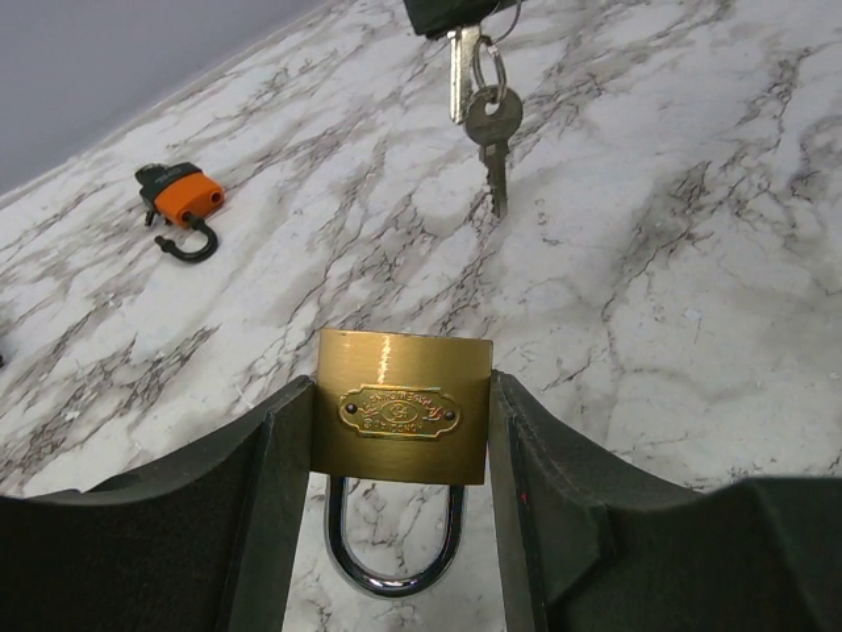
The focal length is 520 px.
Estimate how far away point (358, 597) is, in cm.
19.6
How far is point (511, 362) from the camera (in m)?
0.247
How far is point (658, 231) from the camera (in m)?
0.279
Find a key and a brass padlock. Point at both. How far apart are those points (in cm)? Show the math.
Key: at (490, 131), depth ≈ 15.4 cm
Brass padlock: at (401, 400), depth ≈ 13.6 cm
Difference across the image ≈ 8.2 cm
Depth difference = 15.4 − 13.6 = 1.8 cm
Total distance = √(difference across the image² + depth difference²) = √(8.2² + 1.8²) = 8.4 cm
